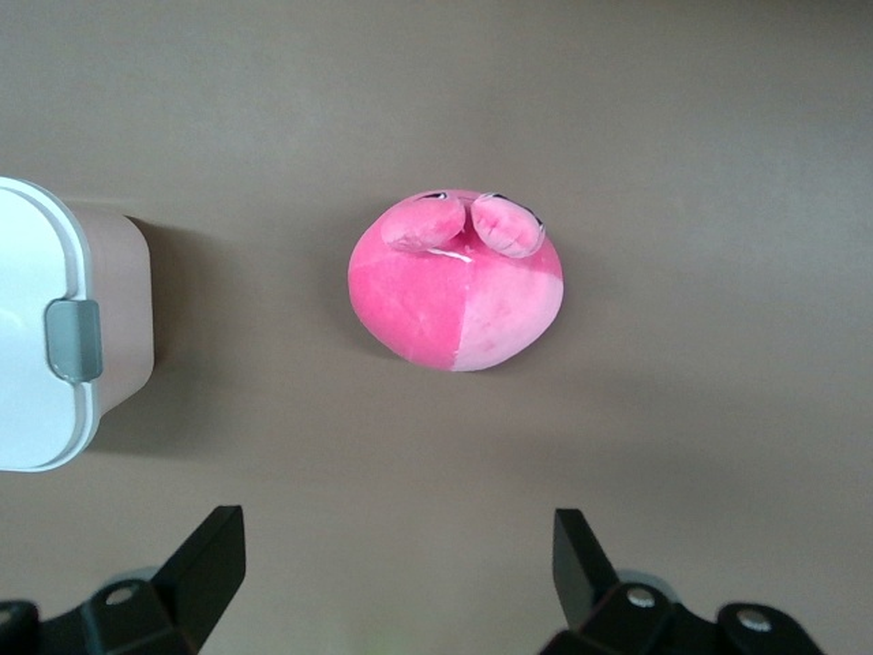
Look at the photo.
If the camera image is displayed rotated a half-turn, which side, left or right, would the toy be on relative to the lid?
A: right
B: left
B: left
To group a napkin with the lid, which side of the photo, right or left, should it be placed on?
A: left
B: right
A: left
